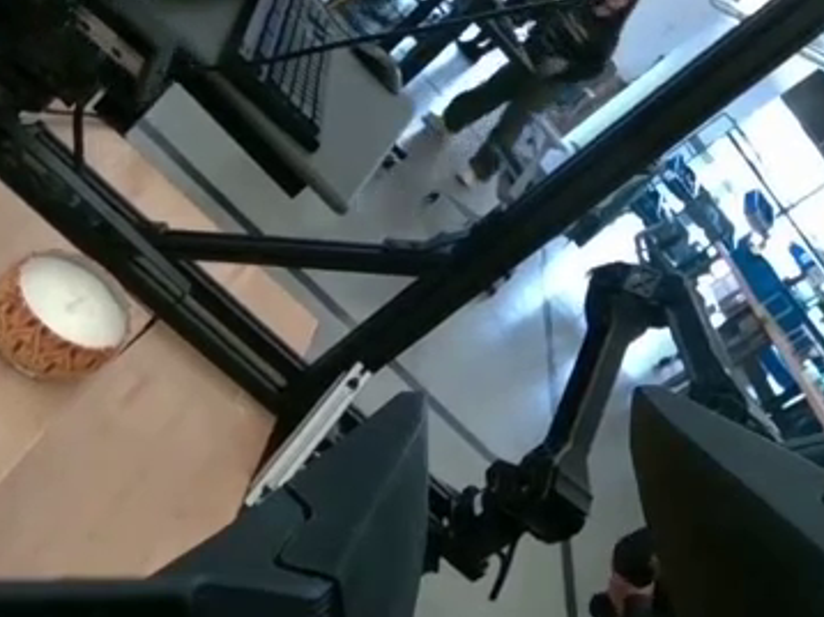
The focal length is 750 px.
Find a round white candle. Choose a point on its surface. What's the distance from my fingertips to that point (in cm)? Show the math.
Where the fingertips would meet: at (523, 413), depth: about 11.0 cm
Round white candle: at (72, 300), depth: about 36.1 cm
Ahead = object depth - fingertip depth = 36.1 - 11.0 = 25.1 cm
Right of the fingertips: about -19.6 cm
Down from the fingertips: about -1.1 cm
Distance = sqrt(ahead^2 + right^2 + down^2) = sqrt(25.1^2 + (-19.6)^2 + (-1.1)^2) = 31.9 cm
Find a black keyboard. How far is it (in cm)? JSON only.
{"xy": [288, 26], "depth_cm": 107.4}
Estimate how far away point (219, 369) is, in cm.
69.7
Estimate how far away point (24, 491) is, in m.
0.477
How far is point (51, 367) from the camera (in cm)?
34.9
